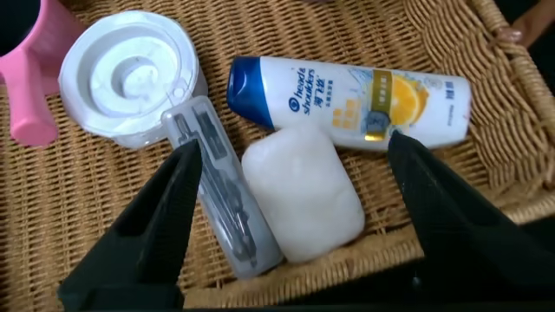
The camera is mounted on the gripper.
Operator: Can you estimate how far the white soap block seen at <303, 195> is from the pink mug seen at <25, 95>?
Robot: 18.5 cm.
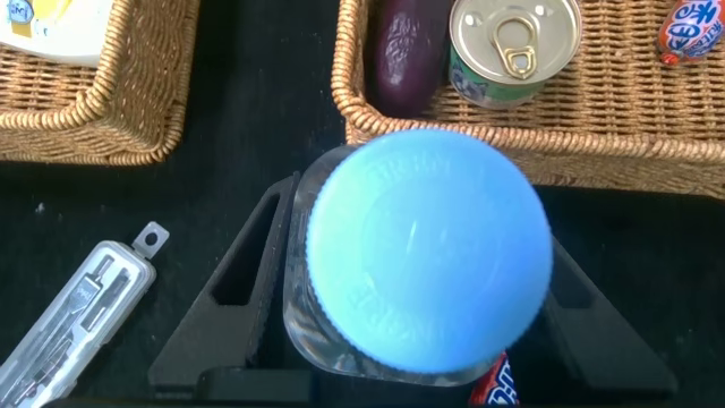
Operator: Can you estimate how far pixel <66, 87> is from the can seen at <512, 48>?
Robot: 27.5 cm.
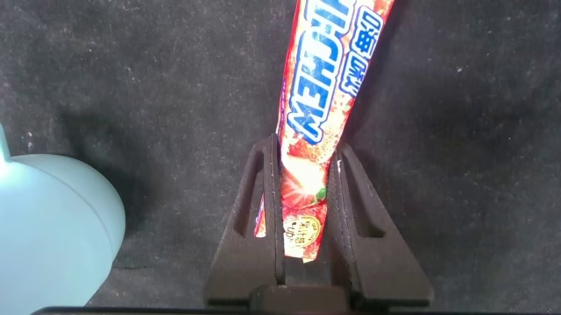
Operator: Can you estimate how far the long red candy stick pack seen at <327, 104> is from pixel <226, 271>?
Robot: 6.1 cm.
